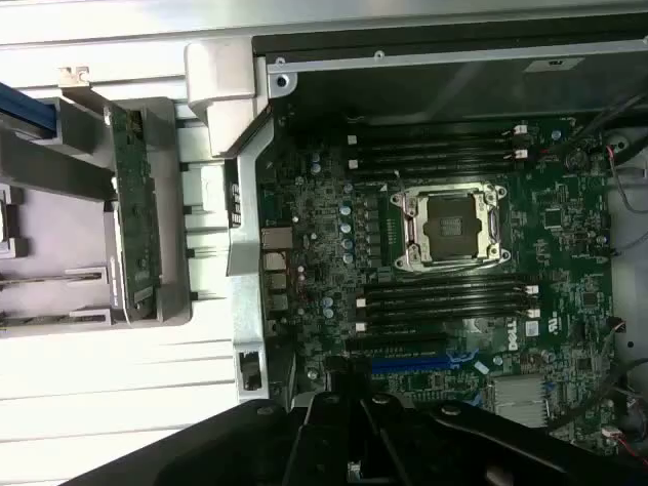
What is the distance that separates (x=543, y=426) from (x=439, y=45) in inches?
13.05

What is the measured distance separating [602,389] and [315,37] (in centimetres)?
37.5

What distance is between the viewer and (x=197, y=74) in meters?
0.204

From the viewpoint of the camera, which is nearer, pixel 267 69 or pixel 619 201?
pixel 267 69

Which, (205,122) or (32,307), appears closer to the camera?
(205,122)

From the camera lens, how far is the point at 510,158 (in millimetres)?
350

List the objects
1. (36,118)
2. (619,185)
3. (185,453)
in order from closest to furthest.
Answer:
1. (185,453)
2. (36,118)
3. (619,185)

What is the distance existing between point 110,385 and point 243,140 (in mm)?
288

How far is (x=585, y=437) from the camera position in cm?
36.1

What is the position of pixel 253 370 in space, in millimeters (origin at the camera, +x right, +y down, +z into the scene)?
(-36, 65, 204)

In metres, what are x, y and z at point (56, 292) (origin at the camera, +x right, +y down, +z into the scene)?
(-0.241, 0.045, 0.359)

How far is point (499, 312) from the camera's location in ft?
1.164

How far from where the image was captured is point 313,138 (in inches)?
13.85

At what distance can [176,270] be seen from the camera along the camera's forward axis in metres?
0.362

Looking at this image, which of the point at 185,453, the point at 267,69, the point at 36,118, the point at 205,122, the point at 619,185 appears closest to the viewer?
the point at 185,453

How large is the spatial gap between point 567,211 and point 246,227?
0.964ft

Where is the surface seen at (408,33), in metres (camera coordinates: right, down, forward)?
(0.043, -0.106, 0.203)

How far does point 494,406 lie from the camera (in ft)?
1.164

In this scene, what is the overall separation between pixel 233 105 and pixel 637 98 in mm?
263

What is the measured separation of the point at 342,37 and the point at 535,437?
18.9cm

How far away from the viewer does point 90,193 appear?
13.03 inches

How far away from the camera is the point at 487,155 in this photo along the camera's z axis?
352mm

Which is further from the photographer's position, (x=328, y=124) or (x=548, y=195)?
(x=548, y=195)
